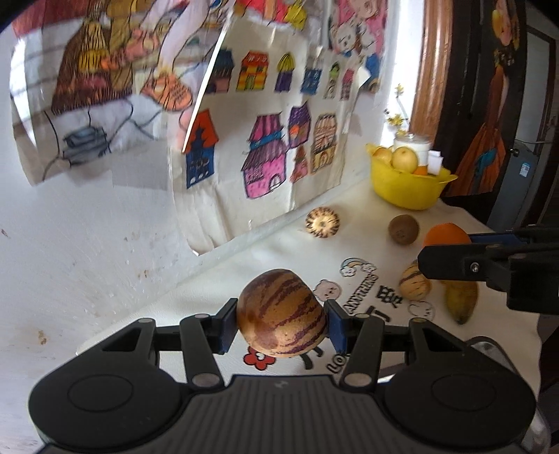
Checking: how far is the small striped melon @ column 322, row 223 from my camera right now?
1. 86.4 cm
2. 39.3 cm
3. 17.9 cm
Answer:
2. 39.3 cm
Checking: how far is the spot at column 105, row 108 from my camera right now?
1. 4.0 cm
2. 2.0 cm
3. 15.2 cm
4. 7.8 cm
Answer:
3. 15.2 cm
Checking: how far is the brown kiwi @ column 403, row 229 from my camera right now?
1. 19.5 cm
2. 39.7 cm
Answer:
2. 39.7 cm
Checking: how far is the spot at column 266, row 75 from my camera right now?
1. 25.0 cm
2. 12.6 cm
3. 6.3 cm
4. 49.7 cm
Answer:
1. 25.0 cm
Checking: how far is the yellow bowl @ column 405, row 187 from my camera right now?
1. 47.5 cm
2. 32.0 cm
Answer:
1. 47.5 cm
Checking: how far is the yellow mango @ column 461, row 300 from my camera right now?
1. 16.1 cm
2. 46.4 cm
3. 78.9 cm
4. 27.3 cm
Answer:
4. 27.3 cm
